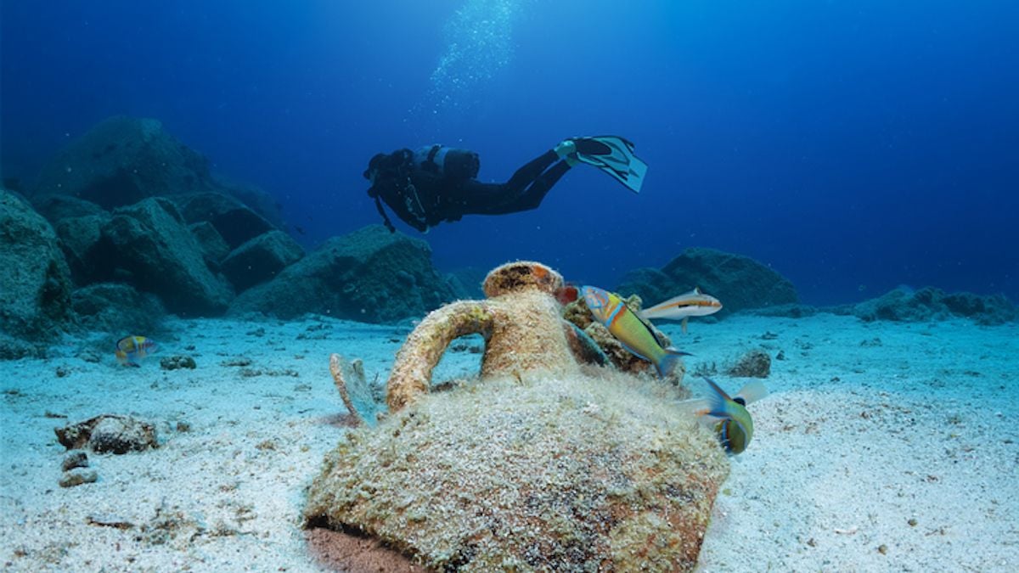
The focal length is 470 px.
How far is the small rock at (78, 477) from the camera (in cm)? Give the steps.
Opposite edges: (58, 481), (97, 472)
True span ~ 20.6 cm
Apparent span = sqrt((97 - 58)**2 + (481 - 472)**2) = 40 px
Depth = focal length * true span / apparent span = 470 * 20.6 / 40 = 242.1 cm
